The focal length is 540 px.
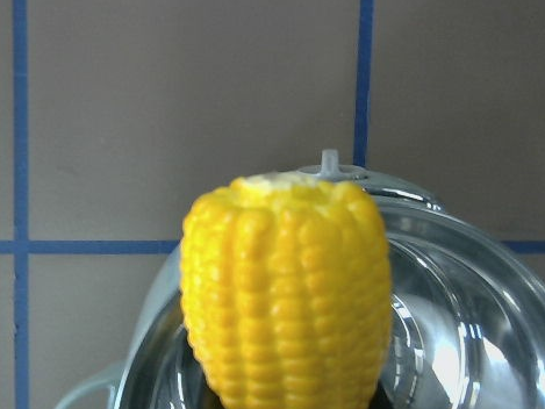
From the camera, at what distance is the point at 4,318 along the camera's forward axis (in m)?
0.379

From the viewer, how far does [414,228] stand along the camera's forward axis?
0.272 m

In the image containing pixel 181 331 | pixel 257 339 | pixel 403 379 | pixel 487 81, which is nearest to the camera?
pixel 257 339

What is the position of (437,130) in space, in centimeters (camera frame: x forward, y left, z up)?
(39.7, -12.0, 5.4)

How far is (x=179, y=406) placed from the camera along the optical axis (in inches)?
10.94

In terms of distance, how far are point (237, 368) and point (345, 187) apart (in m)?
0.049

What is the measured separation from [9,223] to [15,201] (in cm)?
1.6

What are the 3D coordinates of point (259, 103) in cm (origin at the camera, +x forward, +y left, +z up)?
(38.2, 0.9, 7.2)

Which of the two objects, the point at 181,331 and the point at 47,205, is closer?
the point at 181,331

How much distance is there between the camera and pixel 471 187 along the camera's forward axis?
0.403m

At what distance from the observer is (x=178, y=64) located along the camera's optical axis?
37.4 cm

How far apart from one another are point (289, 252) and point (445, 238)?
0.581 ft

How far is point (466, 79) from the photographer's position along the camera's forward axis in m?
0.395

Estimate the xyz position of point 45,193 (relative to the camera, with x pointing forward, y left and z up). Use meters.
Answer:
(0.373, 0.161, 0.008)

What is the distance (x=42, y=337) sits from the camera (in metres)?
0.383

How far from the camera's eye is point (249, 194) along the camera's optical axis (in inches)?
4.98

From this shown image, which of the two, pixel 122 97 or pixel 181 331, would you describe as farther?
pixel 122 97

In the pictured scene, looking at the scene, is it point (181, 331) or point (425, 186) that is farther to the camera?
point (425, 186)

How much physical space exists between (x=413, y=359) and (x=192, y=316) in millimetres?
275

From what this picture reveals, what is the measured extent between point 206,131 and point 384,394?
27.5 centimetres

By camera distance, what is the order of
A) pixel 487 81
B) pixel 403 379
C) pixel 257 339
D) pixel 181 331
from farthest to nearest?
pixel 487 81 → pixel 403 379 → pixel 181 331 → pixel 257 339

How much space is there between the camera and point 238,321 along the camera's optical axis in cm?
11.9
